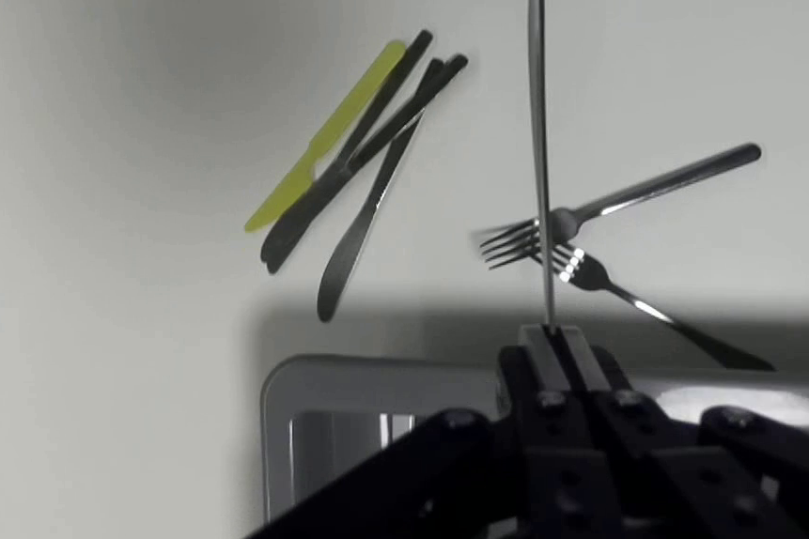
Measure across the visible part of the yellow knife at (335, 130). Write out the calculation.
Actual size: about 17.6 cm
Opposite edges: (258, 229), (403, 43)
Size in pixels = sqrt((403 - 258)^2 + (229 - 43)^2) = 236 px
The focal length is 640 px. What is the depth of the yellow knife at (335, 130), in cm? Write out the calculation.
Depth = focal length * actual size / size in pixels = 640 * 17.6 / 236 = 47.7 cm
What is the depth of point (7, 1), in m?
0.502
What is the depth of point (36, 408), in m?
0.535
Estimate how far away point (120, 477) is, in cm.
53.3
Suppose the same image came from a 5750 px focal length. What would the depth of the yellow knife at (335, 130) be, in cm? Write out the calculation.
Depth = focal length * actual size / size in pixels = 5750 * 17.6 / 236 = 428.8 cm
